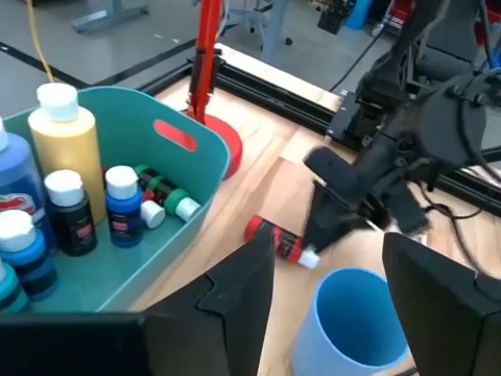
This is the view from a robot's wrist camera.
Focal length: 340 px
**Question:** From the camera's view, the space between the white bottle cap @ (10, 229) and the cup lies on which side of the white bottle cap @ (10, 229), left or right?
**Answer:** right

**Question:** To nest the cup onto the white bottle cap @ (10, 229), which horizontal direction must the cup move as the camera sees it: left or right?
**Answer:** left

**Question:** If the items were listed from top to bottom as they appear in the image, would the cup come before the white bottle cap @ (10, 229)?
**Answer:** no

